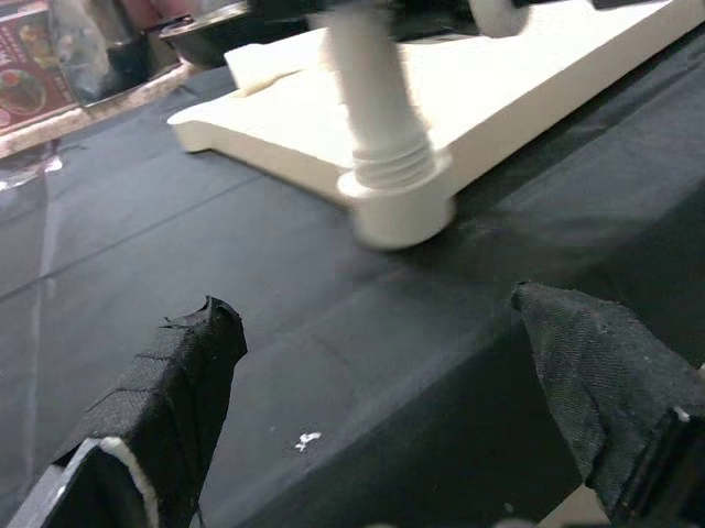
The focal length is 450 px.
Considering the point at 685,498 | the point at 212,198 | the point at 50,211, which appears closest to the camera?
the point at 685,498

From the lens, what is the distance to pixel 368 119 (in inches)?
7.80

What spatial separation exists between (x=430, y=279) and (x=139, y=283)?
0.190 metres

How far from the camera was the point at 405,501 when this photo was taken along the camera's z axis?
0.153 meters

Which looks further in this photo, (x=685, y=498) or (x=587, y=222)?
(x=587, y=222)

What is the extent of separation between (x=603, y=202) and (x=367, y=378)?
142 mm

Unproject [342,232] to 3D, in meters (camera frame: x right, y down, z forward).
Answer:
(-0.009, -0.018, 0.264)

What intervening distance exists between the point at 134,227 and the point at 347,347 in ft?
0.835

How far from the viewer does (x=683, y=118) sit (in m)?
0.253

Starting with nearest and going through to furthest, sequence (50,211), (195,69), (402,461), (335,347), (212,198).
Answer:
(402,461)
(335,347)
(212,198)
(50,211)
(195,69)

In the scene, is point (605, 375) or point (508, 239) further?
point (508, 239)

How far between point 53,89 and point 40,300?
0.895 meters

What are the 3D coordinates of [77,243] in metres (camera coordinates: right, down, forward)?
(-0.228, -0.016, 0.364)

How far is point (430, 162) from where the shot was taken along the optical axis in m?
0.213

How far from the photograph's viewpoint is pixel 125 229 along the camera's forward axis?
0.362 metres

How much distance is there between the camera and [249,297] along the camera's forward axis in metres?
0.238

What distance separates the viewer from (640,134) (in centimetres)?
25.2

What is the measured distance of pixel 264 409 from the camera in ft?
0.566

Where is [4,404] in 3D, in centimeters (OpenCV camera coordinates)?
(-17.6, 7.0, 22.4)

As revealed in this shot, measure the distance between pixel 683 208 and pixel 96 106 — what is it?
3.708 ft

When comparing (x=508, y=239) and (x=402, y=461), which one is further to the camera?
(x=508, y=239)

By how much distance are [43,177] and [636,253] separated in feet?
2.060

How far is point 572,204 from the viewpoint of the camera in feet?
0.724
